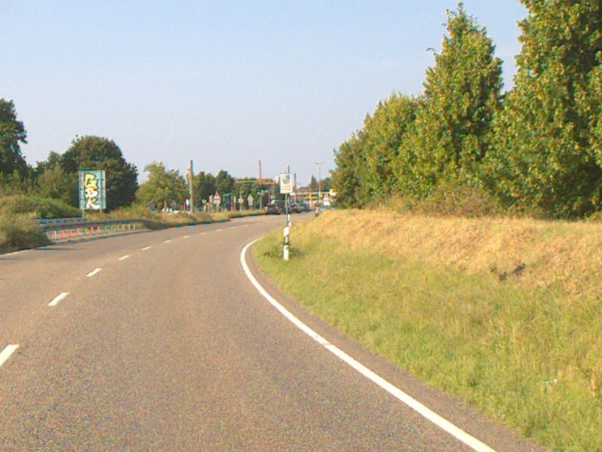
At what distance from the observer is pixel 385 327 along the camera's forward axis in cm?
1579

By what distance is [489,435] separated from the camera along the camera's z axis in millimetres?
9531

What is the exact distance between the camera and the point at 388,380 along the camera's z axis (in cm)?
1231

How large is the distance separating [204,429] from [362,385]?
2976mm

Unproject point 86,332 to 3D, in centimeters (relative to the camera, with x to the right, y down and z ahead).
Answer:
(-261, 124, 1622)

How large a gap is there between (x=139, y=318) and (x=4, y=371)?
21.0 feet

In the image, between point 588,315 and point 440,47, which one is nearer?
point 588,315

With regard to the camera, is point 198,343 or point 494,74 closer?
point 198,343

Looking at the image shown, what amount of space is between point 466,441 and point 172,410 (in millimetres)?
2252

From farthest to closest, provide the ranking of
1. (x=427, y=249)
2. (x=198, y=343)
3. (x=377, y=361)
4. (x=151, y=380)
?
(x=427, y=249) → (x=198, y=343) → (x=377, y=361) → (x=151, y=380)

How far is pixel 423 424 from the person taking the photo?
32.0 feet

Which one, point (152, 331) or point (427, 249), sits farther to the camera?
point (427, 249)

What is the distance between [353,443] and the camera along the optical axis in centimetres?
918

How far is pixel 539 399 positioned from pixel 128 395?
10.6 ft

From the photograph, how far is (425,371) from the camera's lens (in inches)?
507

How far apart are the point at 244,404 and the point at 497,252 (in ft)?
26.7

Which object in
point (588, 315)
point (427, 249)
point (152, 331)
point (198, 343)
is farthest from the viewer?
point (427, 249)

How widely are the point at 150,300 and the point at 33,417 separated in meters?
12.4

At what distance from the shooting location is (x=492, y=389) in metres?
11.0

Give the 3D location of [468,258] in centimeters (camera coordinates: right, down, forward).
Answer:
(234, 43, 1932)

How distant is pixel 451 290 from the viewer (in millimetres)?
17226

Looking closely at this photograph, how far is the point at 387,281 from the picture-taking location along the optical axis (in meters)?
21.0

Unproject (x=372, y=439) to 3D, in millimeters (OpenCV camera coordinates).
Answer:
(471, 1370, 9198)
